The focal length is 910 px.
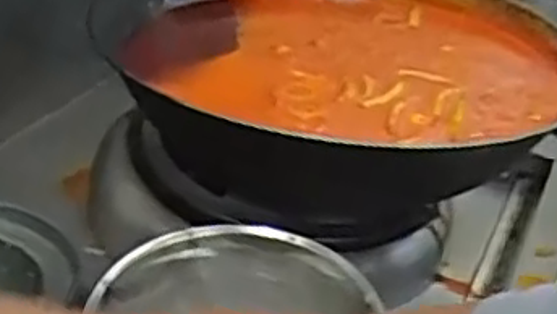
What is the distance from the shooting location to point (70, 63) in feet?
4.411

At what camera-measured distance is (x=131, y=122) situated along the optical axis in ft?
4.248

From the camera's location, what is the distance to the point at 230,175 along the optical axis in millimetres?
1126

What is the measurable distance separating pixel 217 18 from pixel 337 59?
8.85 inches

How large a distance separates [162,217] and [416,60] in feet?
1.338

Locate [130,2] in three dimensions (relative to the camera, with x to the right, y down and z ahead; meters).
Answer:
(-0.214, -0.223, 1.308)

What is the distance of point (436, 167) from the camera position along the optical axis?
1.012 metres

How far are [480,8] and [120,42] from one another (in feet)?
1.814

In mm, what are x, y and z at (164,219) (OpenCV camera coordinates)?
(-149, 81, 1186)

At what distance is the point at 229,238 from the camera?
38.89 inches

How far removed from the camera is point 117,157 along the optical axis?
51.71 inches

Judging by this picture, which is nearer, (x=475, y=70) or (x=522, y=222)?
(x=475, y=70)

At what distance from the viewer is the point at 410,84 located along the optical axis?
3.870 feet

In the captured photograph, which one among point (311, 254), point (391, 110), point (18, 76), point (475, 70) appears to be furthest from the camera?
point (18, 76)

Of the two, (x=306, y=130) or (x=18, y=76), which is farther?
(x=18, y=76)

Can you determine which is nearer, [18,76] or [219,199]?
[219,199]

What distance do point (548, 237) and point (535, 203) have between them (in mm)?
66

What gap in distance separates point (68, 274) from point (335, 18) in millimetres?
584

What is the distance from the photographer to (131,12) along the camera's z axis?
1310 mm

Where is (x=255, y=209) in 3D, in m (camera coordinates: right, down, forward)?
(-0.031, 0.068, 1.182)

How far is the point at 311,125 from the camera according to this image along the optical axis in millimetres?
1063

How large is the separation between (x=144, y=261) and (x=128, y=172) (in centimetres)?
33.0

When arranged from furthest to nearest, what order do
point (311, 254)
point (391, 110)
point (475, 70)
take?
point (475, 70), point (391, 110), point (311, 254)
